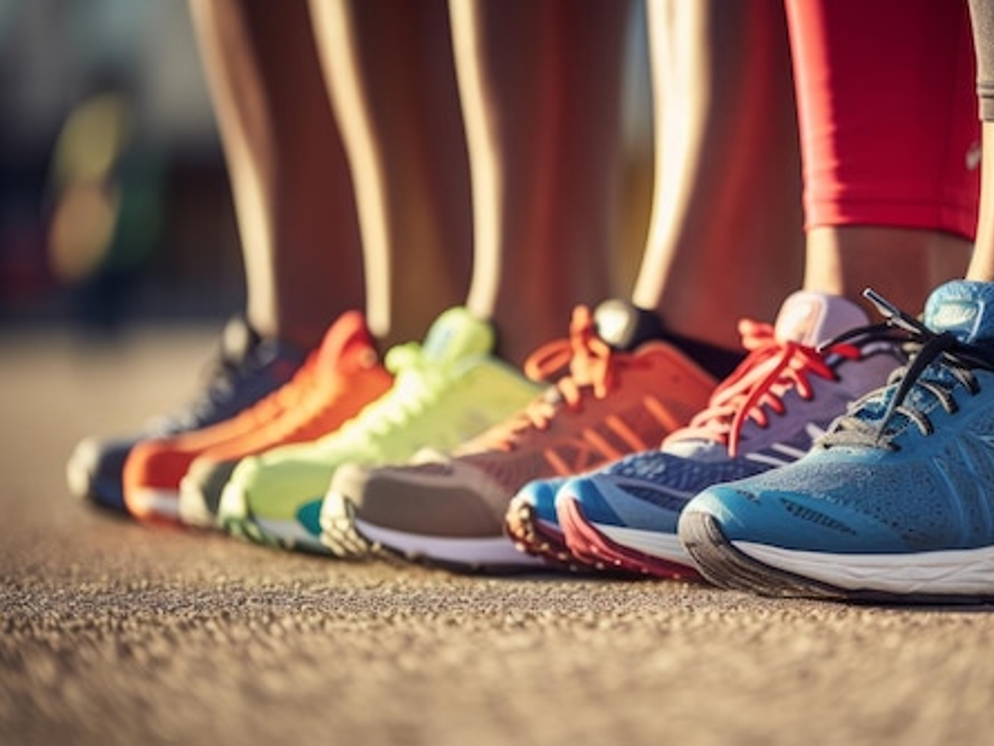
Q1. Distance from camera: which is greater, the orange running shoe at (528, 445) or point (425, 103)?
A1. point (425, 103)

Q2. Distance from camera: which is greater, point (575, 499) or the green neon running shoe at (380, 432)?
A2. the green neon running shoe at (380, 432)

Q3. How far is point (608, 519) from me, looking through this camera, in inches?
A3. 50.4 in

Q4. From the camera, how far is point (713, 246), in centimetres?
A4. 143.9 cm

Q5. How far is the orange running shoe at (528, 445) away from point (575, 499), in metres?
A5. 0.130 m

